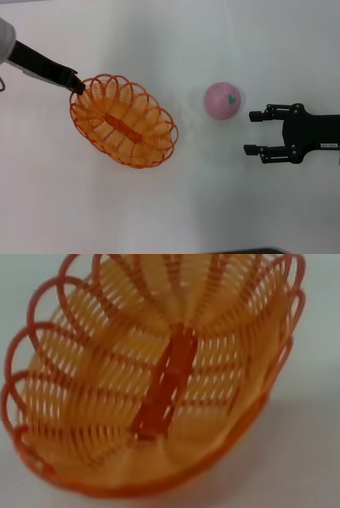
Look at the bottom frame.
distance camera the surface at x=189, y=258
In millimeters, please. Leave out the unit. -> 415
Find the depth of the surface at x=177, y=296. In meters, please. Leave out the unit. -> 0.418
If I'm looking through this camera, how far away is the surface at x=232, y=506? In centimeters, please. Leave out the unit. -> 35.5
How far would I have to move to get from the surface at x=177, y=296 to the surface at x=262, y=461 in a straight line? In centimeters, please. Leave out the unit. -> 9.8
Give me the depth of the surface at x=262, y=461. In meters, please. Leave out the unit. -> 0.382
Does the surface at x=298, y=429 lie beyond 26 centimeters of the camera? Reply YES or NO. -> YES.
